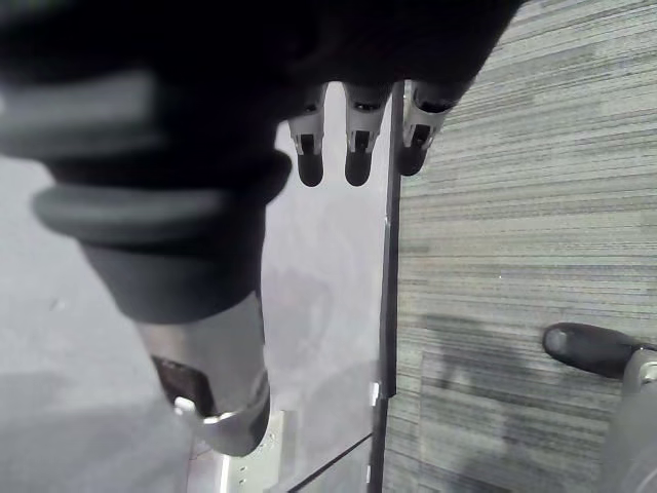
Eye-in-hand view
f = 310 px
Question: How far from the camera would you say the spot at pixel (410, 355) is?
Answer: 637 millimeters, roughly.

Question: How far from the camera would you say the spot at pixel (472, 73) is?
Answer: 76 millimeters, roughly.

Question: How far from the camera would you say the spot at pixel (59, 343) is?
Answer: 205 millimeters, roughly.

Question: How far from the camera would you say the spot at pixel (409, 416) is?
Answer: 619 millimeters, roughly.

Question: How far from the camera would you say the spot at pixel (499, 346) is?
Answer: 552 millimeters, roughly.

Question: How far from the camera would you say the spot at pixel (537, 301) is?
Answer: 531 millimeters, roughly.

